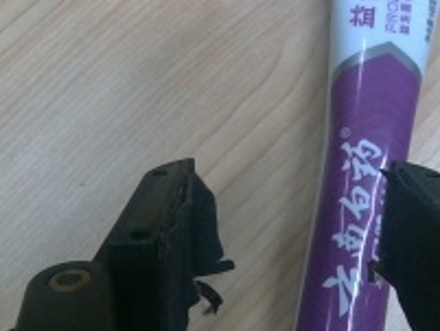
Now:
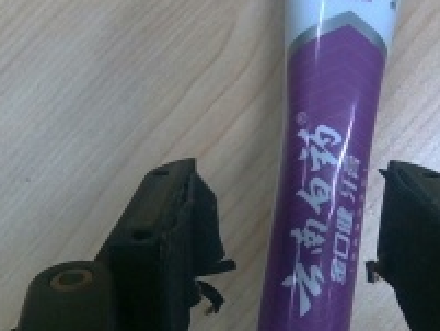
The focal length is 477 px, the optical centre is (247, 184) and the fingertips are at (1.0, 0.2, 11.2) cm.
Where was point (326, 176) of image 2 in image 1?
[367, 185]
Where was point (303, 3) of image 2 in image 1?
[348, 33]
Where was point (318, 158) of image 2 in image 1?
[359, 169]
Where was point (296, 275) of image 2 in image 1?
[337, 277]
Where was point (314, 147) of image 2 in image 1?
[356, 159]
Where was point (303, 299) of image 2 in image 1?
[342, 300]
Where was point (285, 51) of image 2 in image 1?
[329, 75]
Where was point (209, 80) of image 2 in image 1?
[256, 100]
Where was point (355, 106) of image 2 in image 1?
[394, 123]
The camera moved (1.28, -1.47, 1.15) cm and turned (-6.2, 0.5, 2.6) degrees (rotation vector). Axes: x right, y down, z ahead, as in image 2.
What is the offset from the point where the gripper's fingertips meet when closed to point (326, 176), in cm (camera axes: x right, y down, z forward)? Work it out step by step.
Same point in image 1: (367, 185)
Lens distortion: small
With the camera's turn undone = (367, 185) rotated by (6.2, -0.5, -2.6) degrees = (362, 128)
Disparity in y = 128 - 176 = -48 px
Pixels from centre = 128 - 184 = -56 px
Depth = (focal length * move down - pixels from centre * move ahead) / disparity = (477 * (-1.47) - (-56) * 1.15) / (-48) = (-701.19 - (-64.4)) / (-48) = -636.79 / (-48) = 13.3 cm
Right of the camera = (x - centre x) * depth / focal length = (326 - 247) * 13.3 / 477 = 2.2 cm
Down from the camera = (y - centre y) * depth / focal length = (176 - 184) * 13.3 / 477 = -0.2 cm
Offset = (right, down, depth) - fingertips = (2.2, -0.2, 13.3) - (1.0, 0.2, 11.2) = (1.2, -0.4, 2.1) cm
Would closing now pinch that exact spot? no
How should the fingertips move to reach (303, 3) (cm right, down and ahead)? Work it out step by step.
Same point in image 1: (348, 33)
Lens distortion: small
With the camera's turn undone = (348, 33) rotated by (6.2, -0.5, -2.6) degrees = (339, -30)
Disparity in x = 339 - 303 = 36 px
Pixels from centre = 339 - 247 = 92 px
Depth = (focal length * move right - pixels from centre * move ahead) / disparity = (477 * 1.28 - 92 * 1.15) / 36 = (610.56 - 105.8) / 36 = 504.76 / 36 = 14.0 cm
Right of the camera = (x - centre x) * depth / focal length = (303 - 247) * 14.0 / 477 = 1.6 cm
Down from the camera = (y - centre y) * depth / focal length = (3 - 184) * 14.0 / 477 = -5.3 cm
Offset = (right, down, depth) - fingertips = (1.6, -5.3, 14.0) - (1.0, 0.2, 11.2) = (0.6, -5.5, 2.8) cm
Would closing now pinch that exact spot? no
